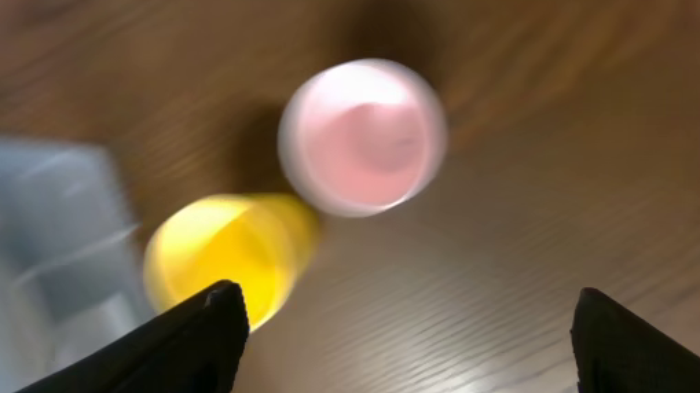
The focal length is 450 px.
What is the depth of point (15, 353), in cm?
33.1
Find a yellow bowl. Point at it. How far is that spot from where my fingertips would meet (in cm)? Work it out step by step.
Where the fingertips would meet: at (402, 322), depth ≈ 9.5 cm
Yellow bowl: at (237, 238), depth ≈ 25.3 cm
Forward = object depth - fingertip depth = 25.3 - 9.5 = 15.8 cm
Right of the fingertips ≈ -9.4 cm
Down from the fingertips ≈ 1.0 cm
Straight-line distance = sqrt(forward^2 + right^2 + down^2) = sqrt(15.8^2 + (-9.4)^2 + 1.0^2) = 18.4 cm
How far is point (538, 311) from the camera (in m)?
0.300
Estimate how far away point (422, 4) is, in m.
0.300
